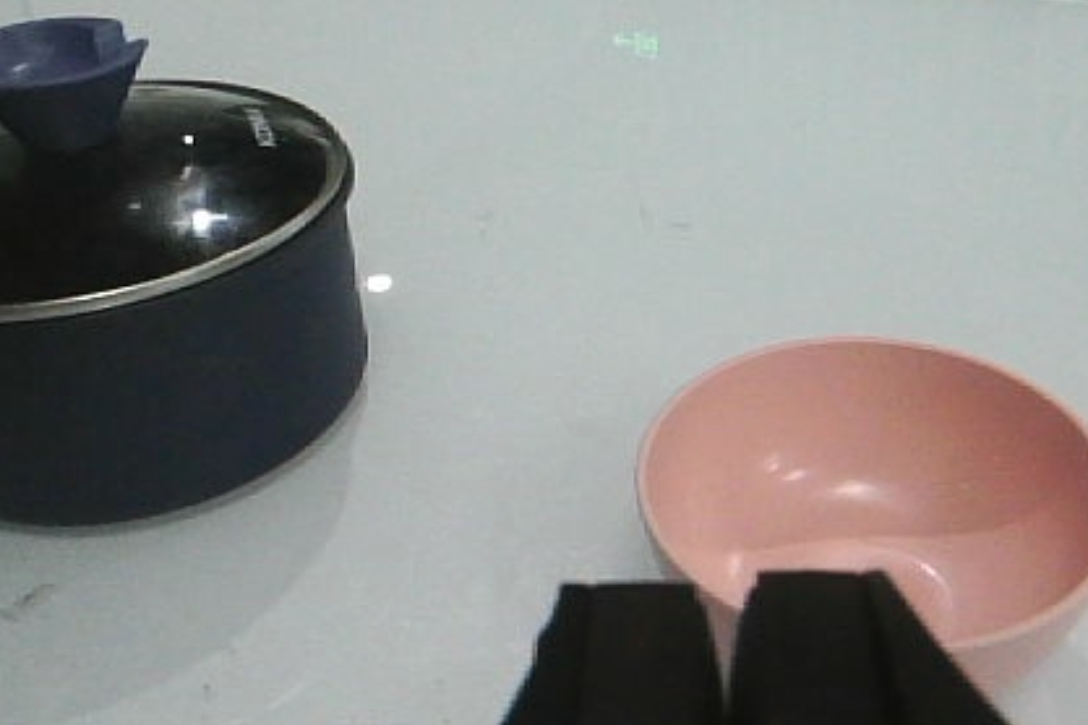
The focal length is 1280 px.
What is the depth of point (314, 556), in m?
0.416
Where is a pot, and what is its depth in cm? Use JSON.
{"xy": [113, 327], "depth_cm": 37.9}
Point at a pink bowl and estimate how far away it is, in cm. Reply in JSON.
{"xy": [906, 460], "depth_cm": 41.3}
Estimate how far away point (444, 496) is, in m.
0.439
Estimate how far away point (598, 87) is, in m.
0.739
